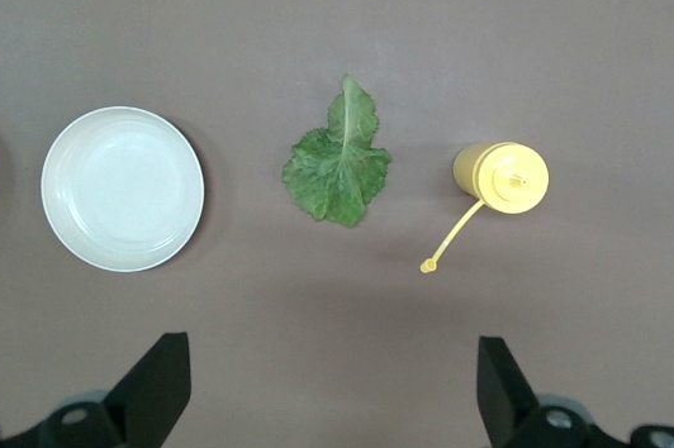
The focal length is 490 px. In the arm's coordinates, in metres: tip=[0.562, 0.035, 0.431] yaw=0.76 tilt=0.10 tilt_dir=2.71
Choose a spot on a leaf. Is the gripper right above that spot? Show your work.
Leaf: pixel (335, 174)
Spot straight below the gripper: (372, 211)
Gap right in the image ≈ -0.043 m
Gap up in the image ≈ 0.046 m
Image right, in the arm's axes = (cos(yaw), sin(yaw)) = (cos(0.76), sin(0.76)) = (0.725, 0.689)
Image up, in the arm's axes = (-sin(yaw), cos(yaw)) = (-0.689, 0.725)
Move = gap right × image right + gap up × image up = -0.043 × (0.725, 0.689) + 0.046 × (-0.689, 0.725) = (-0.063, 0.004) m
New position = tip + move = (0.562, 0.035) + (-0.063, 0.004) = (0.499, 0.039) m
Length of the move = √((-0.063)² + 0.004²) = 0.063 m
Lined up (within 0.02 m)? 0.063 ≥ 0.02, so no
